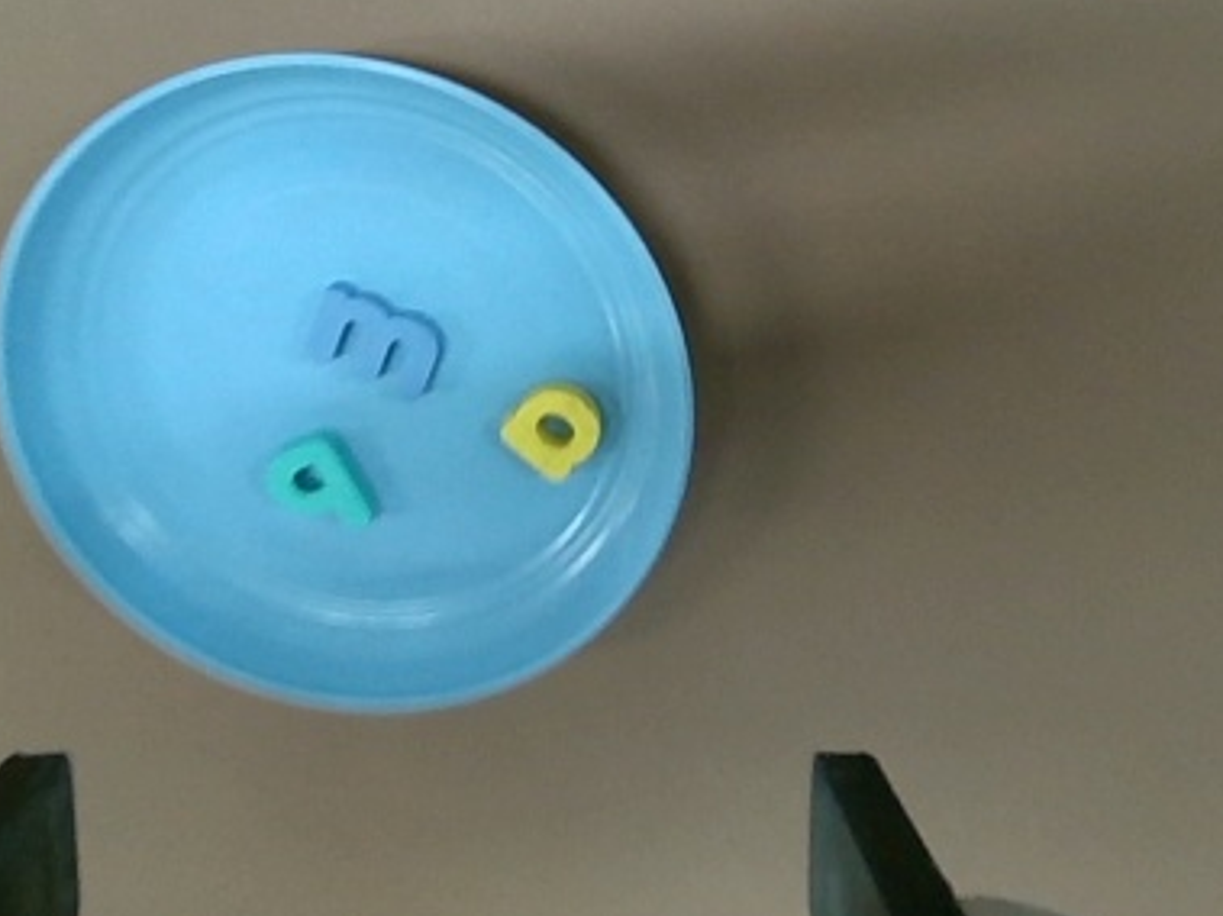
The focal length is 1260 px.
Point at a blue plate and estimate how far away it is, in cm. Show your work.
Position in the image: (292, 291)
Endpoints: (18, 220), (664, 543)
Apparent span = √((664 − 18)² + (543 − 220)²) = 722 px
Physical span ≈ 19.6 cm
Distance = focal length × physical span ÷ apparent span = 1260 × 19.6 ÷ 722 = 34.2 cm
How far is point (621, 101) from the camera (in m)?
0.332
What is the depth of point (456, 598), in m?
0.378
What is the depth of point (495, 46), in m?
0.331
